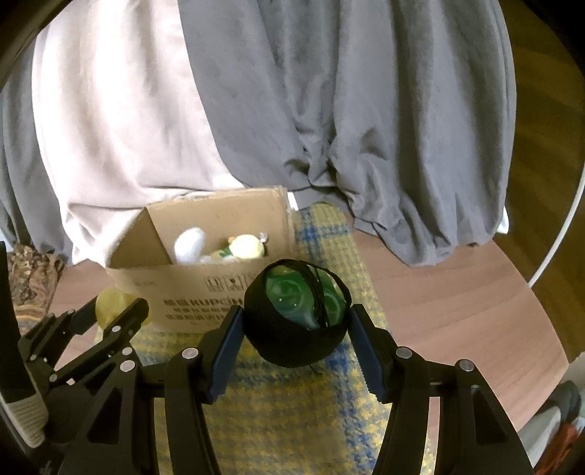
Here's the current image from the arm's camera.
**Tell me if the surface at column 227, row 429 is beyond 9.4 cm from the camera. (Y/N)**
Y

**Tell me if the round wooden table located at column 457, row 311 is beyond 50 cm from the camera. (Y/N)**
N

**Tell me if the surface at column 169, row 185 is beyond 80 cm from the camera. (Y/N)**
N

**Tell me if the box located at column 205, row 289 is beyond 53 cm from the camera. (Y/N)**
N

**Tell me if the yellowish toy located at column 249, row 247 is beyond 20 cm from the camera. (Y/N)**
Y

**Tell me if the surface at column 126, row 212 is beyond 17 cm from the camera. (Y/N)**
Y

